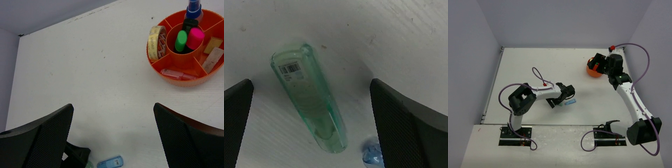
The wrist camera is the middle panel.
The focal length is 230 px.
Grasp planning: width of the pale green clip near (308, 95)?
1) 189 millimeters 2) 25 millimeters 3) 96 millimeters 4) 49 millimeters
2)
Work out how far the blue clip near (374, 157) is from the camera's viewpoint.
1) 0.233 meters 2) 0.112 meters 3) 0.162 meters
3)
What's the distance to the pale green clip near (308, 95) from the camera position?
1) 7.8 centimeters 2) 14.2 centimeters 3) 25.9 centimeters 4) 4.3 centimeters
2)
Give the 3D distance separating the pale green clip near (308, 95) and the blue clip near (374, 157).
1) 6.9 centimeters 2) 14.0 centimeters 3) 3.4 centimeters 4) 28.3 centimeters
1)
